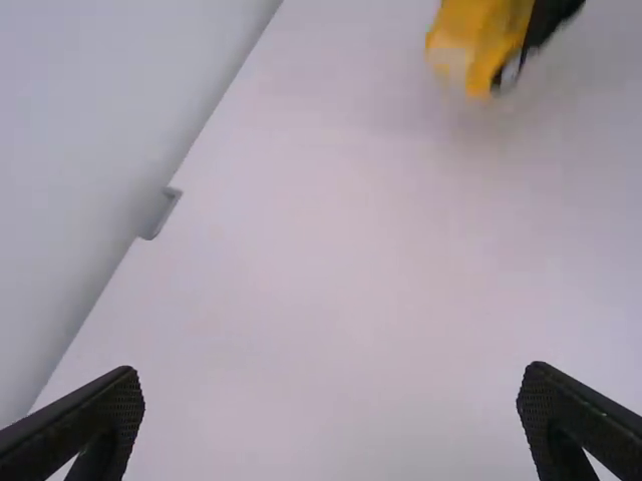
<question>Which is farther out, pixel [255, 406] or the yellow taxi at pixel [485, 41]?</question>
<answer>Pixel [255, 406].</answer>
